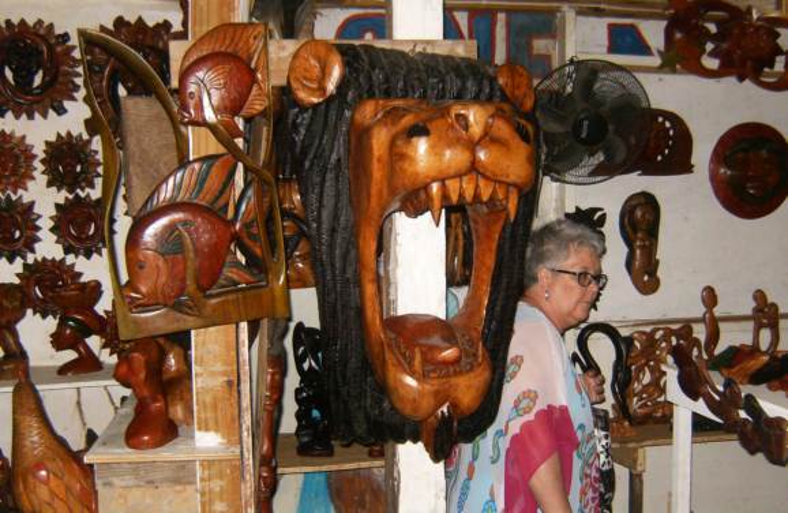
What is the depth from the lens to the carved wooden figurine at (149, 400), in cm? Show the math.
Edge pixels: (134, 340), (153, 448)
True size across the line of sight ≈ 18.0 cm
Size in pixels = sqrt((153 - 134)^2 + (448 - 340)^2) = 110 px
Focal length ≈ 700 px
Depth = focal length * true size / size in pixels = 700 * 18.0 / 110 = 114.5 cm
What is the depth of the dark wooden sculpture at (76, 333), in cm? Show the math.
Edge pixels: (78, 282), (78, 374)
True size across the line of sight ≈ 31.7 cm
Size in pixels = 374 - 282 = 92 px
Depth = focal length * true size / size in pixels = 700 * 31.7 / 92 = 241.2 cm
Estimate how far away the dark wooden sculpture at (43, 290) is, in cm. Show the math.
Edge pixels: (65, 258), (31, 309)
True size across the line of sight ≈ 21.4 cm
Size in pixels = sqrt((65 - 31)^2 + (309 - 258)^2) = 61 px
Depth = focal length * true size / size in pixels = 700 * 21.4 / 61 = 245.6 cm
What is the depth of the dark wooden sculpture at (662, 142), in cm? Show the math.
Edge pixels: (662, 109), (662, 175)
True size across the line of sight ≈ 27.0 cm
Size in pixels = 175 - 109 = 66 px
Depth = focal length * true size / size in pixels = 700 * 27.0 / 66 = 286.4 cm
